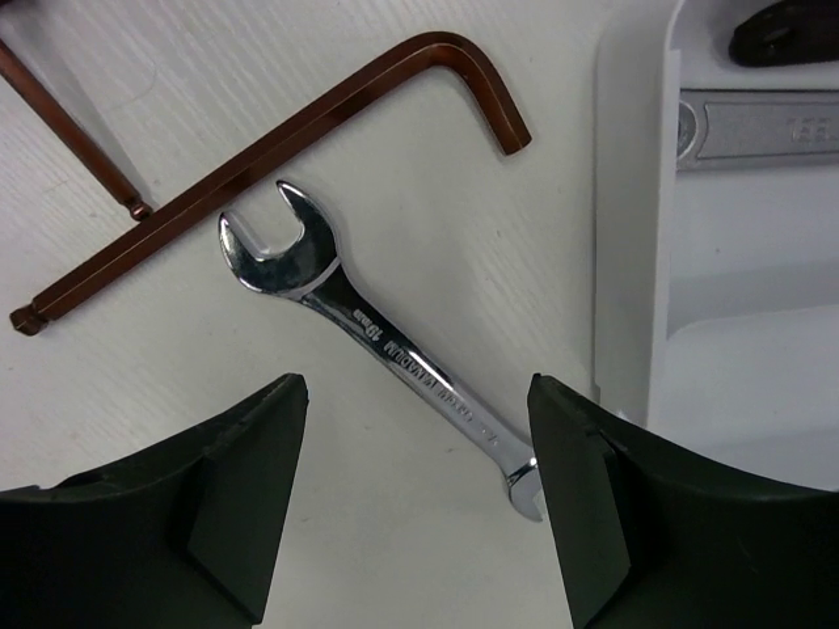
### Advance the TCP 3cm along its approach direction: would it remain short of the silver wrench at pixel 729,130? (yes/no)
yes

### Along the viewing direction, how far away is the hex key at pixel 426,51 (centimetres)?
15.5cm

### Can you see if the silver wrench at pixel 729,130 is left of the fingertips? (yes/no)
no

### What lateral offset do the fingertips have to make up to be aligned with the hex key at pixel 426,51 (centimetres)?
right 0.3cm

